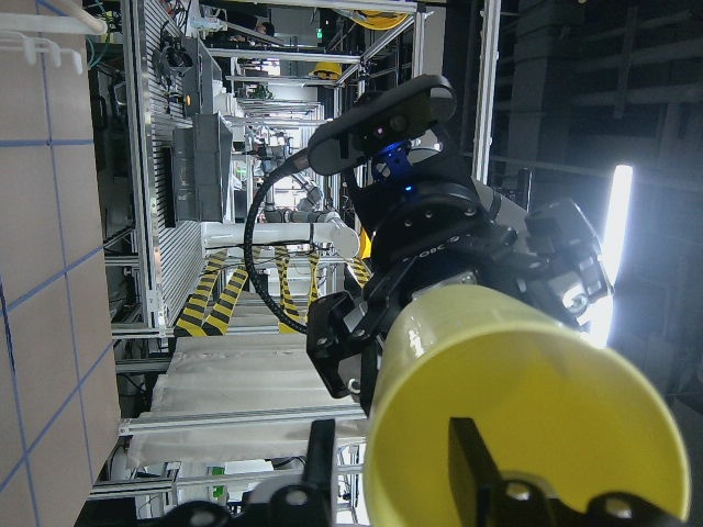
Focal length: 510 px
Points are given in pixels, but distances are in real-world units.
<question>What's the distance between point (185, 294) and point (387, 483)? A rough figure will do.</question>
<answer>8 ft or so.</answer>
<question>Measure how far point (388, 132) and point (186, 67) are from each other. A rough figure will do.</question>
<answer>About 7 ft.</answer>
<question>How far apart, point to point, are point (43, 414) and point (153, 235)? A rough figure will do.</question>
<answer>Approximately 3 ft.</answer>
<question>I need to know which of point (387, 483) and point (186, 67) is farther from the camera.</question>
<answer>The farther one is point (186, 67).</answer>
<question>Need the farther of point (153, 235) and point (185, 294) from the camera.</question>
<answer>Point (185, 294) is the farther one.</answer>
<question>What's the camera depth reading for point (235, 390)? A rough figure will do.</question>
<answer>Depth: 9 ft.</answer>
